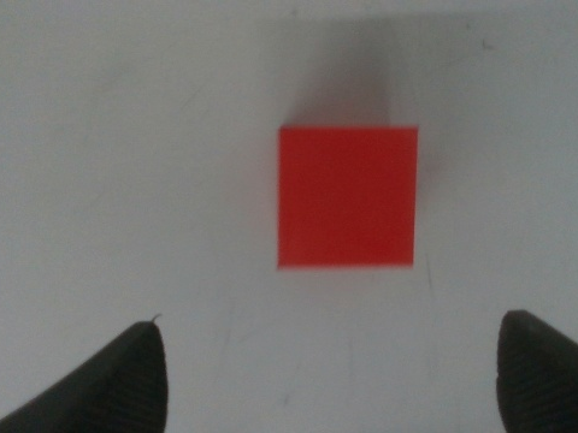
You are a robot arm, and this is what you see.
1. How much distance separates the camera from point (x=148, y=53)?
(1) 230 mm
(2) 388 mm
1
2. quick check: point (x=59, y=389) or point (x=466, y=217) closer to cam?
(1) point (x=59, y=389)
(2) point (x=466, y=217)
1
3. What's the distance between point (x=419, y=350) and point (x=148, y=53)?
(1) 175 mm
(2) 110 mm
1
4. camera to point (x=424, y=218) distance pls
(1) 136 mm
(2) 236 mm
2
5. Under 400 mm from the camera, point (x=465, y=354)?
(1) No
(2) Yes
2
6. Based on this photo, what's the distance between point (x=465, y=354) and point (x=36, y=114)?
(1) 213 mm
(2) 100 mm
1
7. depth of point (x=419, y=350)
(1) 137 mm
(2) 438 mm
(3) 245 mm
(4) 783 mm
3
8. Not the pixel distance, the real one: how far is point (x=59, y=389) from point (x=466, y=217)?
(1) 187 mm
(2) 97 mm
1
